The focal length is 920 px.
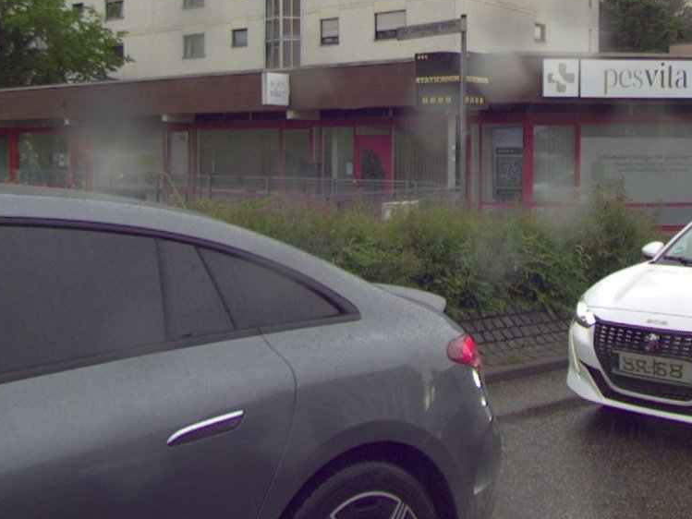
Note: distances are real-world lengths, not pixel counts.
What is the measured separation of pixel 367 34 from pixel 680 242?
123ft

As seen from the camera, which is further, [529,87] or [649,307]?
[529,87]

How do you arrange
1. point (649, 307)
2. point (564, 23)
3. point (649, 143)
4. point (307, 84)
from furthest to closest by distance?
point (564, 23)
point (307, 84)
point (649, 143)
point (649, 307)

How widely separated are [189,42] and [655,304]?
48.1 meters

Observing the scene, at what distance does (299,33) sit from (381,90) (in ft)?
79.2

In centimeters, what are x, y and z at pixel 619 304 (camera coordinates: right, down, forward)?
(167, 26, 564)

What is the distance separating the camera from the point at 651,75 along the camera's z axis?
2009cm

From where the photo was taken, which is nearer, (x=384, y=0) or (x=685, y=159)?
(x=685, y=159)

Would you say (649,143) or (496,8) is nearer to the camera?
(649,143)

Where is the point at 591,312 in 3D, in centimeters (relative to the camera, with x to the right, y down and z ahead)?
(160, 33, 601)

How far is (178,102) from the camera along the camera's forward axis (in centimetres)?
2709

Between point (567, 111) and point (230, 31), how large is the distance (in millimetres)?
30639

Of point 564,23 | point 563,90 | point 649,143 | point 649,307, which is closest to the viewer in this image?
point 649,307

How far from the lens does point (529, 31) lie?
148 feet

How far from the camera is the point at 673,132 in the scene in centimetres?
2186

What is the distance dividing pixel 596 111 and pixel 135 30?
125 feet

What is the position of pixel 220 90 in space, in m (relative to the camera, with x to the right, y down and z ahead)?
(-3.59, -4.63, 25.93)

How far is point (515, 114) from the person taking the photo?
2144cm

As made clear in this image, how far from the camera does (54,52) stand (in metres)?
42.3

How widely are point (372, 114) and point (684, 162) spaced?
25.7 feet

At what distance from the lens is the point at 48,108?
3124cm

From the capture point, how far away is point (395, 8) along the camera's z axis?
1641 inches

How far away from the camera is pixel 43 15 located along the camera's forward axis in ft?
130
